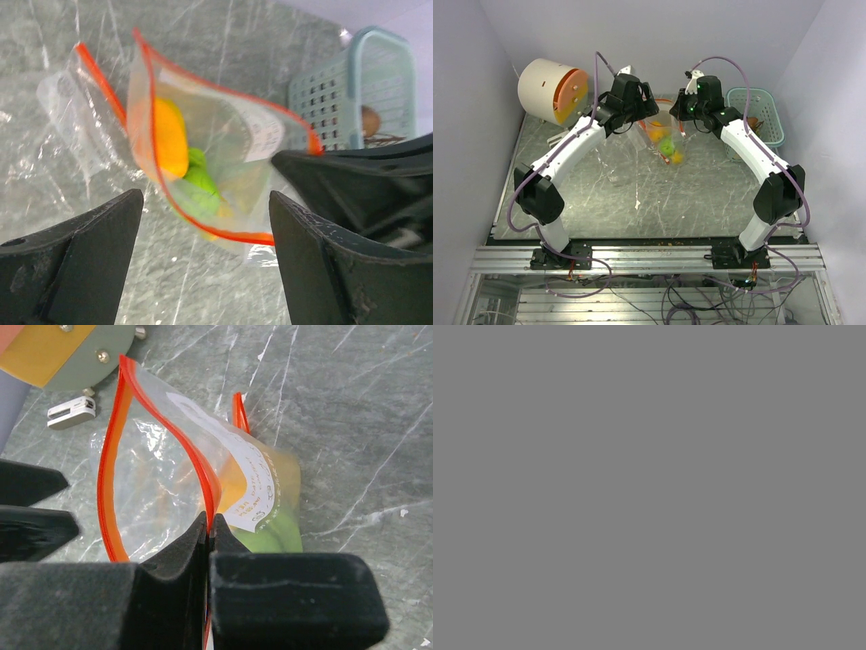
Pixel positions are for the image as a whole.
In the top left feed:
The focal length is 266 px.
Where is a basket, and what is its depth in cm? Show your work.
Location: (379, 81)
Edge pixels: (288, 94), (415, 83)
Apparent size = sqrt((415 - 288)^2 + (94 - 83)^2) = 127 px
Actual size: about 23.5 cm
Depth = focal length * actual size / apparent size = 266 * 23.5 / 127 = 49.2 cm
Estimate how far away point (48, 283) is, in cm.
6.9
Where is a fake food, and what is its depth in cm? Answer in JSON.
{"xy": [172, 139], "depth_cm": 31.6}
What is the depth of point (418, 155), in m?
0.150
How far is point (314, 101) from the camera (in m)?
0.484
